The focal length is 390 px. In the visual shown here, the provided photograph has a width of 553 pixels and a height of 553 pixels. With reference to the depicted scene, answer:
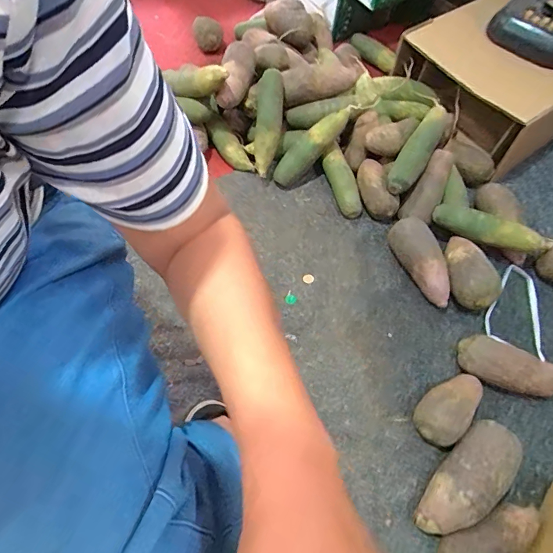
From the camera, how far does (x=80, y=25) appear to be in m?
0.16

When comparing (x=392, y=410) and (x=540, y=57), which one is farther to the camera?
(x=540, y=57)

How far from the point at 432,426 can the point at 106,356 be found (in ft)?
1.61

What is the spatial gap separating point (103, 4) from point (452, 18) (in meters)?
0.94

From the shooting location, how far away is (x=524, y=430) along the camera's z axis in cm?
63.2

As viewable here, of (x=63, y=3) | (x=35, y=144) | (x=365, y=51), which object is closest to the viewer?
(x=63, y=3)

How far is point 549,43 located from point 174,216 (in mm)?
922

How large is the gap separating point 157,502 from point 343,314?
22.38 inches

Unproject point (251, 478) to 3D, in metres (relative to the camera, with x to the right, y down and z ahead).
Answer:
(-0.011, 0.090, 0.176)

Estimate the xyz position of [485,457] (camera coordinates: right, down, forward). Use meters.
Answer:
(0.289, 0.250, 0.544)

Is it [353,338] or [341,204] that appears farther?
[341,204]

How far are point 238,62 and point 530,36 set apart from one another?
0.59 metres

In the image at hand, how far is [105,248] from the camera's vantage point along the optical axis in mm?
345

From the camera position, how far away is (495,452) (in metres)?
0.55

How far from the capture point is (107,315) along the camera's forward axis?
0.966ft

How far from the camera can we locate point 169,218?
0.825ft

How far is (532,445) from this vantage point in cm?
62.2

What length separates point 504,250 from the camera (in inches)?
30.00

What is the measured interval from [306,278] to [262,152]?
266mm

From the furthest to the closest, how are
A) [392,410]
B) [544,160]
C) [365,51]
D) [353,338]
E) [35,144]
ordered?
[365,51] > [544,160] > [353,338] > [392,410] > [35,144]

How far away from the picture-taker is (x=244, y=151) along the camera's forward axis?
852 millimetres

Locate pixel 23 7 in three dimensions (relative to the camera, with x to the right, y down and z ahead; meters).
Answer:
(-0.086, -0.091, 0.133)
